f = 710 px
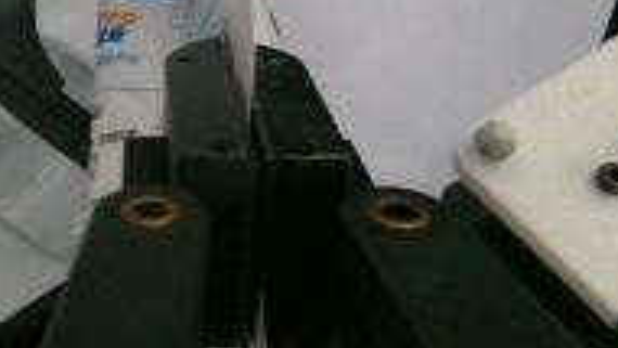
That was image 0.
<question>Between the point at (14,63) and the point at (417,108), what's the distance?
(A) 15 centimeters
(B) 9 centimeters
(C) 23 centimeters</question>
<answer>C</answer>
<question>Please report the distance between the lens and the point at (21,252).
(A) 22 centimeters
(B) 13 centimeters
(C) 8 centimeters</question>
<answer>A</answer>
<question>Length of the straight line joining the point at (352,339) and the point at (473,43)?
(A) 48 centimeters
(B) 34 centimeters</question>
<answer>B</answer>
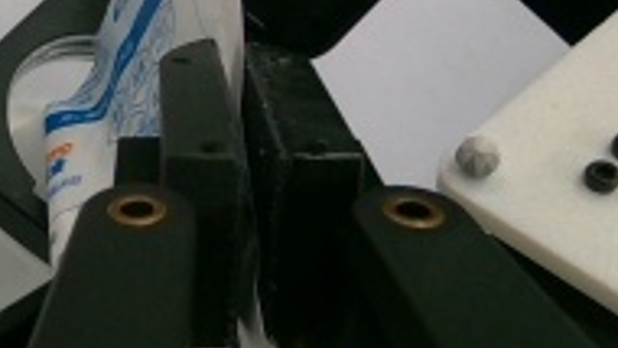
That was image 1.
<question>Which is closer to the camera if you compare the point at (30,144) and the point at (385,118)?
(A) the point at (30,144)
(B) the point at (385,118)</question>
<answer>A</answer>
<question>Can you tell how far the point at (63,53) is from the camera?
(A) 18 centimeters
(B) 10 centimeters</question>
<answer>A</answer>
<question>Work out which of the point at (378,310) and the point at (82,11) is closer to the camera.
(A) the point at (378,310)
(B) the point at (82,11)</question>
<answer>A</answer>
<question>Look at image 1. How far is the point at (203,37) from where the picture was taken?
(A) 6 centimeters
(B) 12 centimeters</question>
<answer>B</answer>
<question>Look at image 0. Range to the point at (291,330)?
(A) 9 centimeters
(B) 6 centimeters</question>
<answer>A</answer>
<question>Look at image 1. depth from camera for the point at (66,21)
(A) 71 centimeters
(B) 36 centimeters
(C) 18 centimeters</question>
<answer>C</answer>
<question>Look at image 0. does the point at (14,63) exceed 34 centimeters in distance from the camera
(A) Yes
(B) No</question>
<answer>B</answer>
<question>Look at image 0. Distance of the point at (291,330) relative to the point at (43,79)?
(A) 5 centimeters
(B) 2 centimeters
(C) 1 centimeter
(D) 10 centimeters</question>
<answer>D</answer>
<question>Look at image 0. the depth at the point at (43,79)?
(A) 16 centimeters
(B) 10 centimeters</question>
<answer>A</answer>
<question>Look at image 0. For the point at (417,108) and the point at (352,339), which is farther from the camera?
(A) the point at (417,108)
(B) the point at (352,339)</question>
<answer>A</answer>
